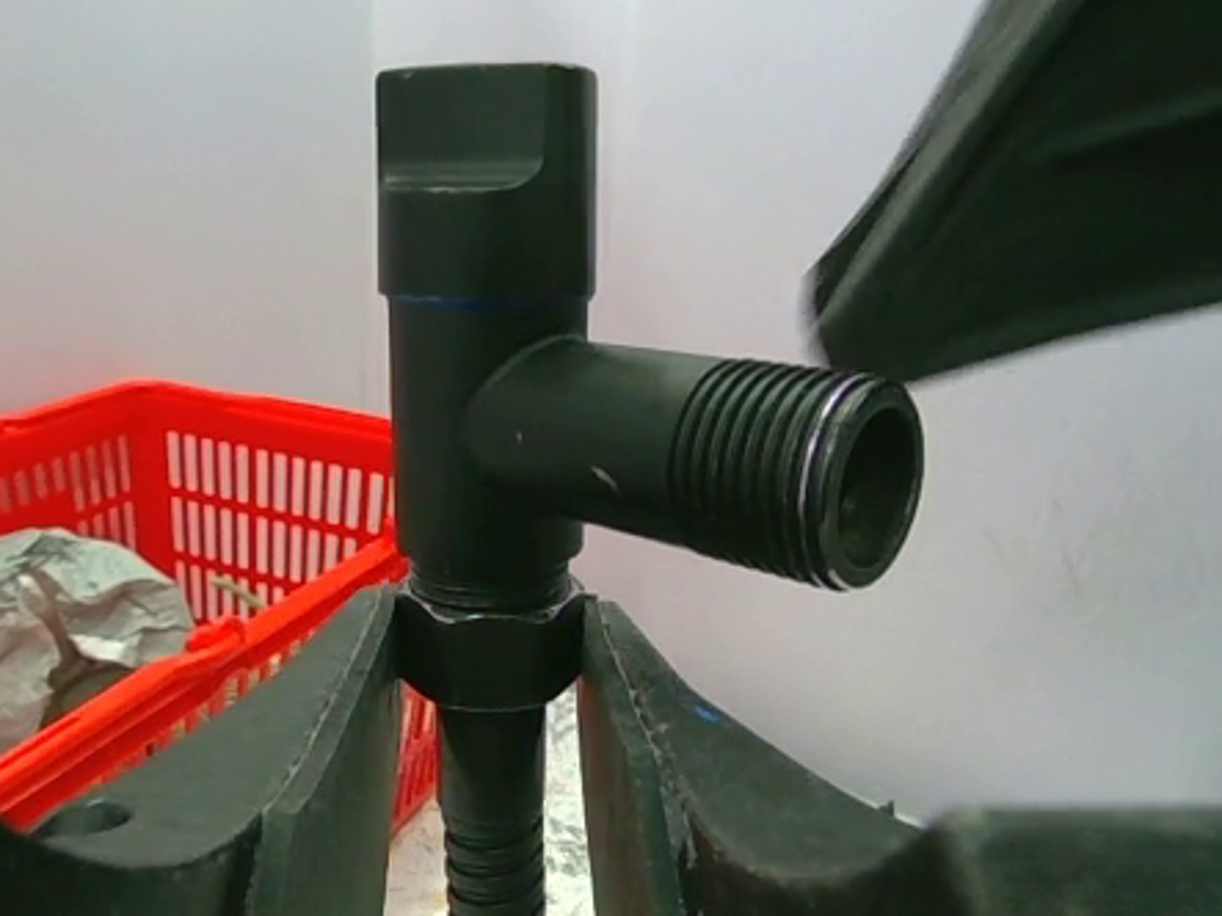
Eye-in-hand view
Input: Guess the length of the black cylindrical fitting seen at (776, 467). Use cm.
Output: 4.6 centimeters
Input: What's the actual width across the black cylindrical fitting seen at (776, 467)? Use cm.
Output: 1.9 centimeters
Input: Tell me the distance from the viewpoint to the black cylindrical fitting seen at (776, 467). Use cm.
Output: 9.8 centimeters
